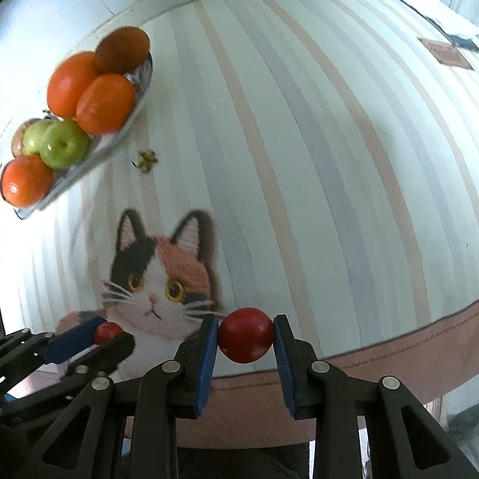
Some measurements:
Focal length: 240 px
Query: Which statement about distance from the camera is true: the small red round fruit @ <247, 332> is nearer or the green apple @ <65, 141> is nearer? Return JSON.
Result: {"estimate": "the small red round fruit is nearer"}
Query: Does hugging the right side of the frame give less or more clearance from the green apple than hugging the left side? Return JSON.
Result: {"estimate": "more"}
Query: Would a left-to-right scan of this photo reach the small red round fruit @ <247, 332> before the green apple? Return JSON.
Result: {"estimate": "no"}
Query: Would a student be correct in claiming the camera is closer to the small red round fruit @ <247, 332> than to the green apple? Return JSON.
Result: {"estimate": "yes"}
